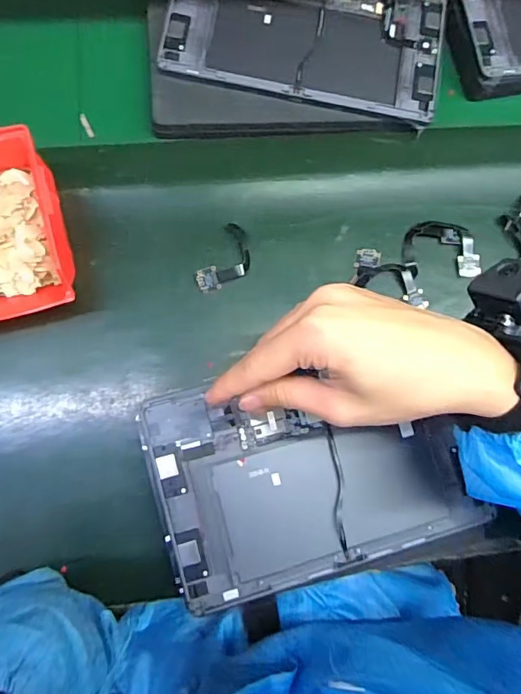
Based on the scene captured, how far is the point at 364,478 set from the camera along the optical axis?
390 mm

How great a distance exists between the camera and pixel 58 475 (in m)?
0.39

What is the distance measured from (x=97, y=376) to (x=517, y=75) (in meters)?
0.48

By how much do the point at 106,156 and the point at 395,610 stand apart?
0.50 m

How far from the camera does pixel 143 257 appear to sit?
0.42 m

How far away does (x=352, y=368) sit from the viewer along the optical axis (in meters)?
0.24

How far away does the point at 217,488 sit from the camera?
1.244 ft

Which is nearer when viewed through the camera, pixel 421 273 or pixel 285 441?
pixel 285 441

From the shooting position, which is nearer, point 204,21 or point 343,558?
point 343,558

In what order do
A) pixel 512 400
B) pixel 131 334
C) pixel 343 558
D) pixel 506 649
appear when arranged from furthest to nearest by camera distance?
pixel 131 334, pixel 343 558, pixel 506 649, pixel 512 400

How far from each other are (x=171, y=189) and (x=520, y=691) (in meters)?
0.44

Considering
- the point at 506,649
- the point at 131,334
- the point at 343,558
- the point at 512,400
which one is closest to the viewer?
the point at 512,400

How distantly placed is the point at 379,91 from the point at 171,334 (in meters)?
0.29

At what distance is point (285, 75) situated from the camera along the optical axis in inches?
17.48

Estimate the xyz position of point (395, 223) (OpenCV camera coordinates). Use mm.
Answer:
(125, -114, 446)

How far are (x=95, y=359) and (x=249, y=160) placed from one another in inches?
8.90

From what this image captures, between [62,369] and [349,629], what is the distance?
1.017 feet

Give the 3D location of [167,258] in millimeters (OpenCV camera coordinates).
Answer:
(-82, -78, 427)

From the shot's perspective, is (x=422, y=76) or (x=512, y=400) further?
(x=422, y=76)

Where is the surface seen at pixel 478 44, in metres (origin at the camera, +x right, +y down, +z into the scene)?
(0.206, -0.287, 0.458)

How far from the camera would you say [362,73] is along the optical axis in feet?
1.47

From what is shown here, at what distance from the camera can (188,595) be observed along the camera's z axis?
0.36 metres

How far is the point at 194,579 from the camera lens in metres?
0.36
